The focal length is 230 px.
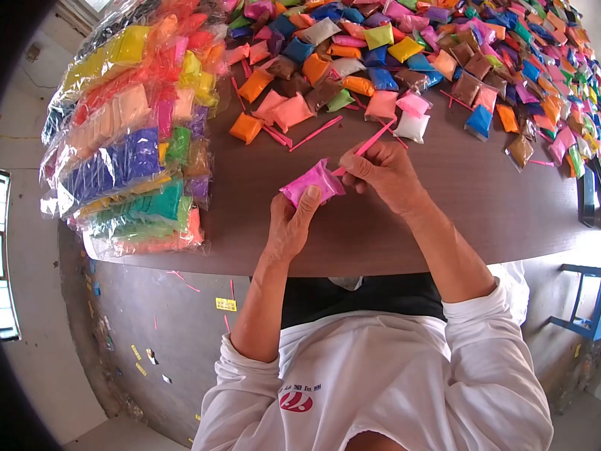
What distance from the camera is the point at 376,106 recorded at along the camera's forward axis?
1.077 ft

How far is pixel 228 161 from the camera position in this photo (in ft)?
1.296

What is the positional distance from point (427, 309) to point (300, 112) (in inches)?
17.76

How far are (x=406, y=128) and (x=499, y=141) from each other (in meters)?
0.206

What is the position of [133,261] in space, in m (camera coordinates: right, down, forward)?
(-0.398, 0.083, 0.433)

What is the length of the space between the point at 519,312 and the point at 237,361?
88.6cm

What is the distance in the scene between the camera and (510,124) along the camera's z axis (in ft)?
0.893

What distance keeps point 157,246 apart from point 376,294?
1.499 feet

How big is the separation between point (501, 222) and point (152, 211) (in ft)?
1.877

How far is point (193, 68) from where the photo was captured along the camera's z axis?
30.6 centimetres

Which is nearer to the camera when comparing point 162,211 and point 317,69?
point 162,211

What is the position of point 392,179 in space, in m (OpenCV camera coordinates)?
(0.104, -0.052, 0.245)

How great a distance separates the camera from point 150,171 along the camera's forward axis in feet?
0.754

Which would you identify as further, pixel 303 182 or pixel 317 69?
pixel 317 69

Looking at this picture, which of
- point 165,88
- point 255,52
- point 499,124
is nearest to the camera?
point 165,88

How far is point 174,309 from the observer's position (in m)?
1.129

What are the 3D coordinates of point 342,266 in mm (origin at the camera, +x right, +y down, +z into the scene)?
(65, 64, 357)

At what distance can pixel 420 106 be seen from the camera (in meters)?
0.306

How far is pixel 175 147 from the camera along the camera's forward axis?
0.292 m

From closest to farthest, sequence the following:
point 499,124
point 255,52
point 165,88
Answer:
point 165,88 < point 499,124 < point 255,52

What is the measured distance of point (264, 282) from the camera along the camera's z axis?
312mm

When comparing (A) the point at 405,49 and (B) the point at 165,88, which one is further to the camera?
(A) the point at 405,49

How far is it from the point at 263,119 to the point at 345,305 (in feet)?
1.289
